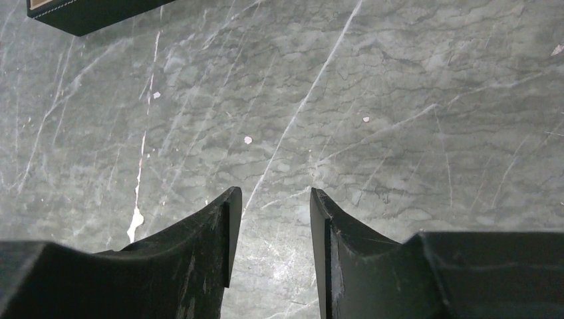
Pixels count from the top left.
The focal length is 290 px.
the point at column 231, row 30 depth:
0.25 m.
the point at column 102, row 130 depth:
0.31 m.
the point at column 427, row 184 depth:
0.20 m.
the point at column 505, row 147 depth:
0.18 m.
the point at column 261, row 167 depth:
0.24 m.
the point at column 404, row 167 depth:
0.20 m.
